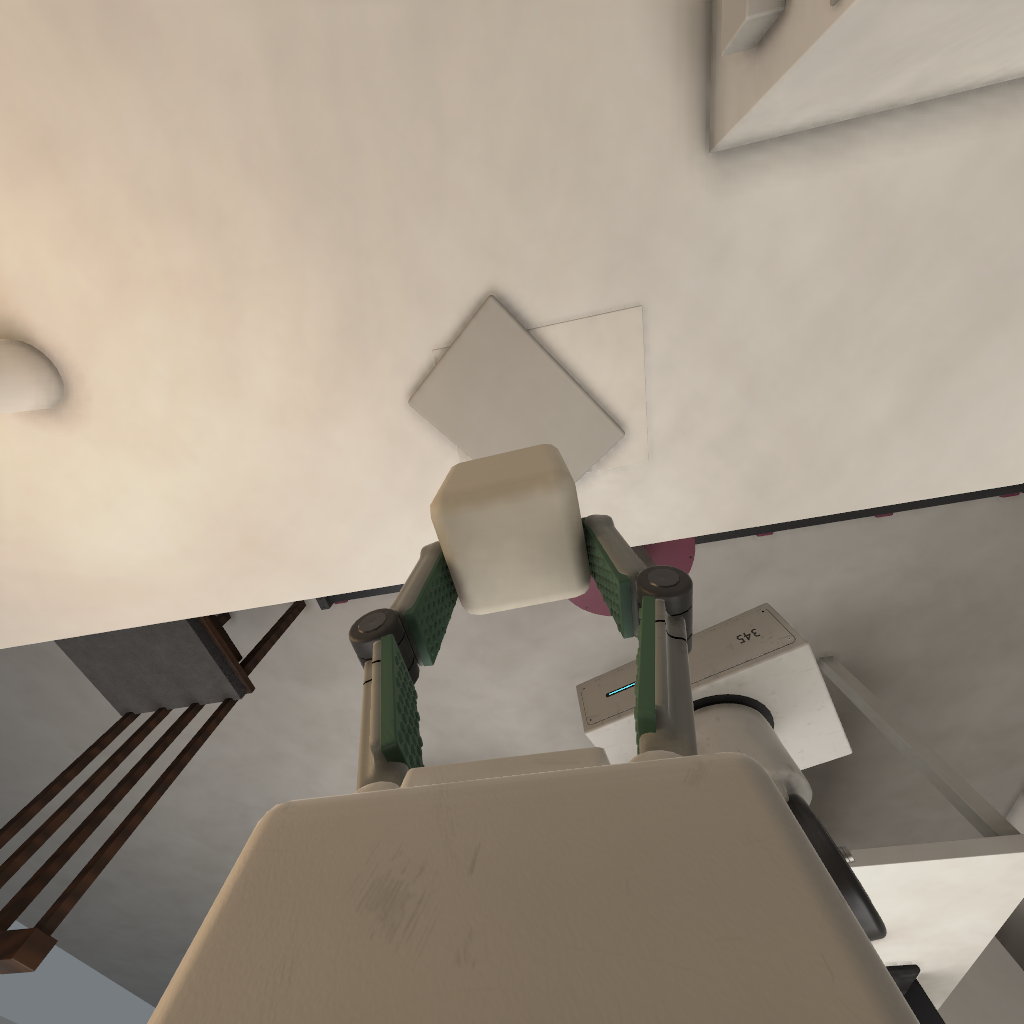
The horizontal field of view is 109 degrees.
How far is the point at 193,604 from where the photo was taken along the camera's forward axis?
0.66 meters

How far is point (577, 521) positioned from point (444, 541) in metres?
0.05

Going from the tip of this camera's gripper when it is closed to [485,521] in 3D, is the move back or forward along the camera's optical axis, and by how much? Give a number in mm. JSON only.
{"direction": "back", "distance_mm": 21}

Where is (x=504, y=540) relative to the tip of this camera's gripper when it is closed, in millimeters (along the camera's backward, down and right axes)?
(18, -11, -6)

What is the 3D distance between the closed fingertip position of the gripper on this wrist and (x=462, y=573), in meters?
0.03

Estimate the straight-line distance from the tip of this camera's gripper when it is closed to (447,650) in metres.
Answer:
1.69

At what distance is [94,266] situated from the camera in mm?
450

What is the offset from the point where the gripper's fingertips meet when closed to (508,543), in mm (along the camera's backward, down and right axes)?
(18, -10, -5)

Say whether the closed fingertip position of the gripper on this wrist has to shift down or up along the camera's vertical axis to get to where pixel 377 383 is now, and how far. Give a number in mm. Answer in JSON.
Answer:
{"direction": "up", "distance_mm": 202}

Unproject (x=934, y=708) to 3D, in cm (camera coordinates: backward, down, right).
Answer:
(-183.5, 100.0, 215.1)

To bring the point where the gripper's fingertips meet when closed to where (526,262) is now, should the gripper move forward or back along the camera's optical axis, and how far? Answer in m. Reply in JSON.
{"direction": "forward", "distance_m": 0.289}

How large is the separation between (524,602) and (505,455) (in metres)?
0.07

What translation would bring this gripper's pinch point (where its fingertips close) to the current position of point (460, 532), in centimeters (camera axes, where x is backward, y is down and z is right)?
(1.9, -1.4, -2.3)

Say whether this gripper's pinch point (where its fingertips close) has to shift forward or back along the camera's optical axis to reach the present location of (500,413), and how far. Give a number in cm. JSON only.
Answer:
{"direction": "forward", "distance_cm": 34.8}

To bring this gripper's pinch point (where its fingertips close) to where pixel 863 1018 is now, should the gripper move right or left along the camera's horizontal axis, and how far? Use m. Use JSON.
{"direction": "right", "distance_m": 0.027}

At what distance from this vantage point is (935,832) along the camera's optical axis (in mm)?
2281

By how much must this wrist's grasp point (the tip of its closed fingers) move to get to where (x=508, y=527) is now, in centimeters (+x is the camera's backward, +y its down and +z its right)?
(2.0, -1.6, -0.4)

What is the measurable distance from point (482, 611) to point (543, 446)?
0.261ft

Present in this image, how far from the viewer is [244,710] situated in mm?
1864

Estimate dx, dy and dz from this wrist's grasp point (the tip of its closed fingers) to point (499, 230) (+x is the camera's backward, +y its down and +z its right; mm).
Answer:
(-276, -360, -18)
